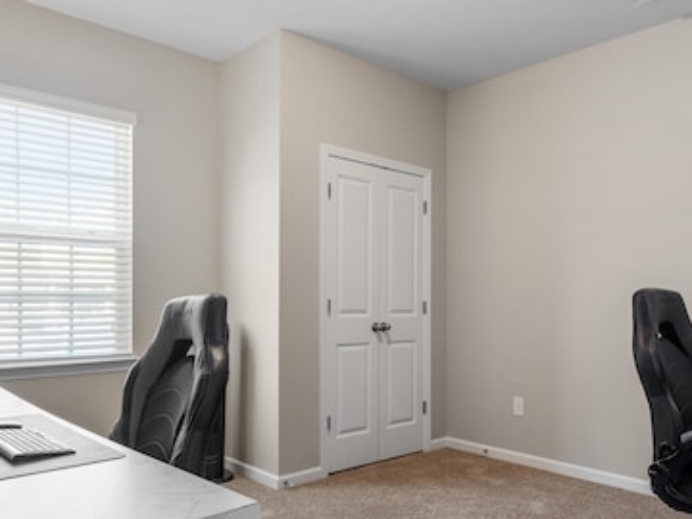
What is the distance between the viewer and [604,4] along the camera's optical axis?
10.9ft

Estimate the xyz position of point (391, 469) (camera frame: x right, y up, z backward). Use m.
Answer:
(0.31, -1.41, -3.92)

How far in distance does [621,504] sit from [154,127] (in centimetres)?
360

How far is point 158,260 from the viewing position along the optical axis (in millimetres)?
3967

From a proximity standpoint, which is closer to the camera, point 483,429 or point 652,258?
point 652,258

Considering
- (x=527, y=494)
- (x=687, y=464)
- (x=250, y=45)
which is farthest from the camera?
(x=250, y=45)

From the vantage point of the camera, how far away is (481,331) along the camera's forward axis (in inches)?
172

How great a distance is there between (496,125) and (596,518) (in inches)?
106

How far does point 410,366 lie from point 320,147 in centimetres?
169

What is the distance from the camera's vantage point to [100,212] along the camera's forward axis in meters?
3.76

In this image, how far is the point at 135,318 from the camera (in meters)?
3.84

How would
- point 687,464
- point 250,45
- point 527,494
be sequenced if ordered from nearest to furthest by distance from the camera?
point 687,464 → point 527,494 → point 250,45

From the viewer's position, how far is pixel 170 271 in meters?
4.01

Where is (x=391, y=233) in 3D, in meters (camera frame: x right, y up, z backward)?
(0.33, 0.17, -4.32)

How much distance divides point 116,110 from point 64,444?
2784 mm

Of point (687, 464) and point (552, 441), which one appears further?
point (552, 441)

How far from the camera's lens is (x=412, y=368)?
4.39 metres

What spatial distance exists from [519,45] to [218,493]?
3541 millimetres

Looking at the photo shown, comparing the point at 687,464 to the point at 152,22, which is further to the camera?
the point at 152,22

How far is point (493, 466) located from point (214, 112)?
3079 mm

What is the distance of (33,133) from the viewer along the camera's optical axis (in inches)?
140

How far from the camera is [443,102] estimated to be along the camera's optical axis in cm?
473

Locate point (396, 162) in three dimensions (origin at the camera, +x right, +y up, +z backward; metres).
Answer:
(0.37, 0.68, -4.35)
